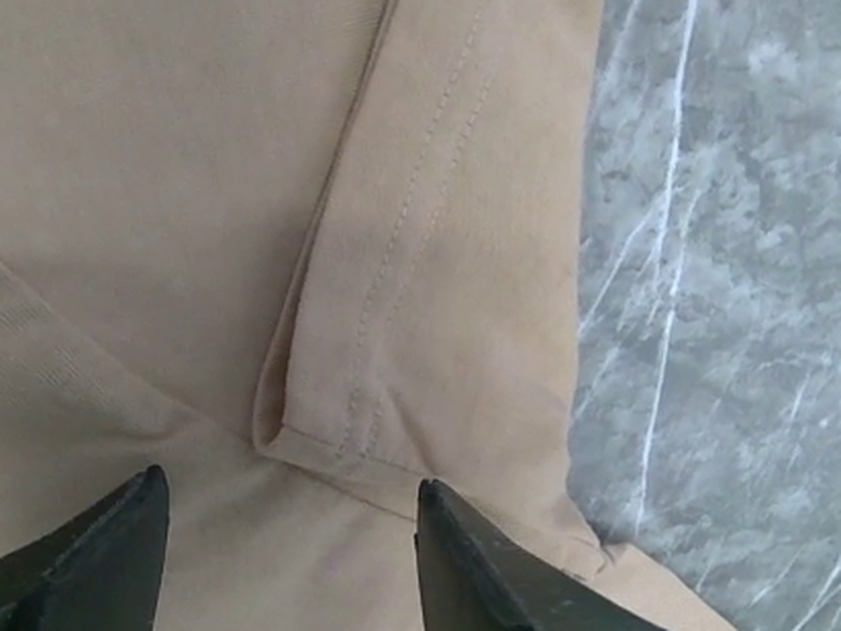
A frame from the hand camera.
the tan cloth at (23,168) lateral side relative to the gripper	left
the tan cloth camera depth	12.8 cm
